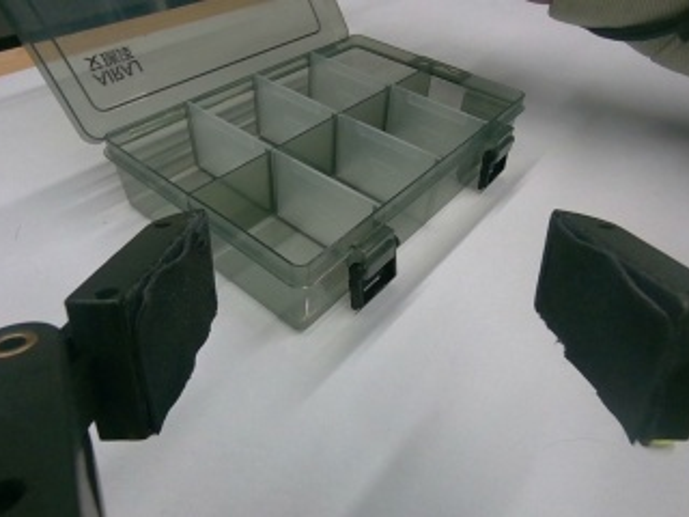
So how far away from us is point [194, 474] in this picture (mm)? 153 millimeters.
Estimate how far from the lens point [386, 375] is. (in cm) 18.4 centimeters from the camera.
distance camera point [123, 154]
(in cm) Estimated at 20.8 centimeters.
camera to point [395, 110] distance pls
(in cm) Depth: 28.1 centimeters.
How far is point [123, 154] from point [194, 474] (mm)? roughly 139 millimeters
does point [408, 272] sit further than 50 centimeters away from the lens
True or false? False
